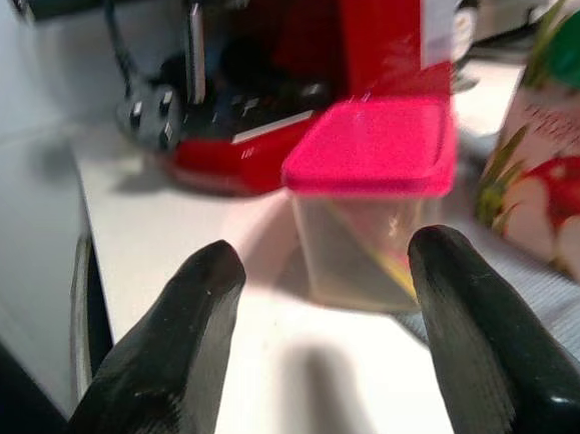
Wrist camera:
Depth-wise, which is further back, the spot at pixel (262, 90) or the spot at pixel (519, 118)? Tell me briefly.
=> My answer is the spot at pixel (262, 90).
Tell me the distance from the camera to the spot at pixel (257, 352). Tell me briefly.
=> About 17.1 cm from the camera.
Determine the distance from the spot at pixel (31, 81) to the spot at pixel (257, 352). Tell me briefly.
=> Somewhere around 37.0 cm.
